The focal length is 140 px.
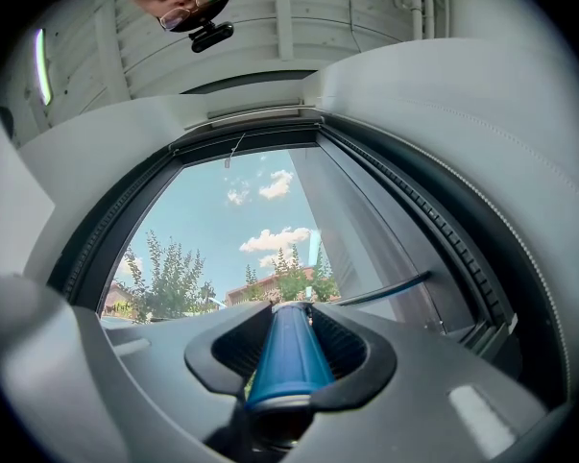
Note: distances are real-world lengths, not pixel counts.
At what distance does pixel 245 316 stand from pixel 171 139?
0.867 meters

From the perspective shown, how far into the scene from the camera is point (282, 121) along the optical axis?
20.35 inches

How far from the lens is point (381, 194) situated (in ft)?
0.830

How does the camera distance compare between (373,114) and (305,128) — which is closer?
(373,114)

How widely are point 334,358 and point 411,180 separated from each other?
279 mm

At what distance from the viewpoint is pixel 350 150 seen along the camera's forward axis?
340mm

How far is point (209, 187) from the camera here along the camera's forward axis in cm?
47.8

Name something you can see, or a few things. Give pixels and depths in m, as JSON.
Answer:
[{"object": "squeegee", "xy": [288, 360], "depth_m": 0.054}]

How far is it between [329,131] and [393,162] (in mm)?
305

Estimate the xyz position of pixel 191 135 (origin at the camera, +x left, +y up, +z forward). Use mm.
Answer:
(596, 581, 695)

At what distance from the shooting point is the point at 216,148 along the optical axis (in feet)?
1.765

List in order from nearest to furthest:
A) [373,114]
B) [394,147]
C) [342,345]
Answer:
[342,345] → [394,147] → [373,114]

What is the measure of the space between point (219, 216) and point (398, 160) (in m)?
0.506

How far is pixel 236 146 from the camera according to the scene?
547 mm

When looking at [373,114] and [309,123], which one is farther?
[309,123]

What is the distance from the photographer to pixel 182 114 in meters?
0.585

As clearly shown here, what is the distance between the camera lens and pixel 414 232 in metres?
0.185

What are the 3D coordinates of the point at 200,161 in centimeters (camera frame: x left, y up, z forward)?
(41.1, 32.0, 57.3)
